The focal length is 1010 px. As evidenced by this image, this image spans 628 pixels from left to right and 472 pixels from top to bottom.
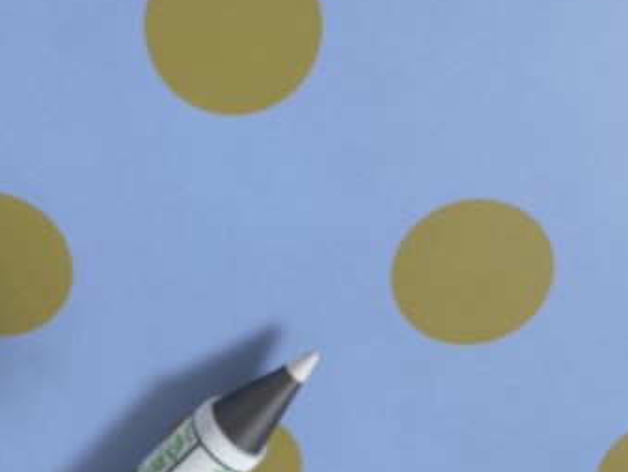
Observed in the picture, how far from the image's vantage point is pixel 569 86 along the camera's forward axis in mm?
135

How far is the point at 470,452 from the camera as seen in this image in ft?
0.516

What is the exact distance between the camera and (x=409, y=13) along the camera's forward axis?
0.429 ft

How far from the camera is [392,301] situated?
5.77 inches

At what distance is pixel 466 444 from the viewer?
15.7 centimetres

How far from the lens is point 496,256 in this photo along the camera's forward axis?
0.144m

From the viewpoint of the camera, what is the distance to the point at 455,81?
0.134 m

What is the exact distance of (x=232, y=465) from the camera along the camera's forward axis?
0.468 feet

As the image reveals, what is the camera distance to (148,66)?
131 millimetres
